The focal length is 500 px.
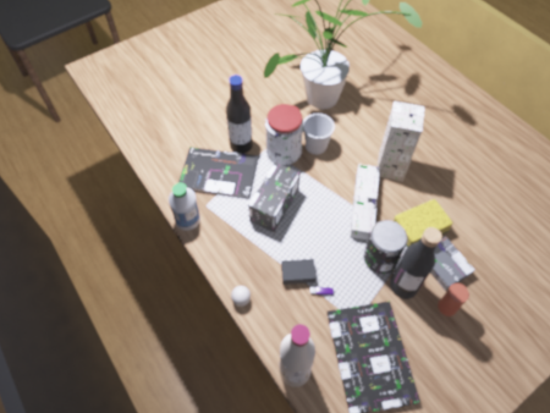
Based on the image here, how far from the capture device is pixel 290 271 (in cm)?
105.3

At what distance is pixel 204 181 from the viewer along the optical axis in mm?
1181

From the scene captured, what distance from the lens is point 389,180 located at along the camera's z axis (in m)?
1.202

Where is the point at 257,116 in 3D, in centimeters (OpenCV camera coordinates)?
(-4.7, -24.0, 130.4)

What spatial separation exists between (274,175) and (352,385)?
1.504 ft

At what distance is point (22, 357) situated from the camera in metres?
0.768

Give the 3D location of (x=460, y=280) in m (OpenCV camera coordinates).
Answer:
(0.389, 0.154, 1.056)

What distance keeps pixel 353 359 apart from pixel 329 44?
2.355ft

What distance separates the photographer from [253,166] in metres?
1.204

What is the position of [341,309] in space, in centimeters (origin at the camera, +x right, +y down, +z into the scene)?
(13.6, 20.7, 102.5)

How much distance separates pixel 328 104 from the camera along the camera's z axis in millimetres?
1300

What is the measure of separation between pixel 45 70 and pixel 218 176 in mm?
1716

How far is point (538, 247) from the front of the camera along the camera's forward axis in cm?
111.2

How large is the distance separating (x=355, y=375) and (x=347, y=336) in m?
0.073

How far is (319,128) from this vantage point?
1238 mm

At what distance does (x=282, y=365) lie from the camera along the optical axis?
881 millimetres
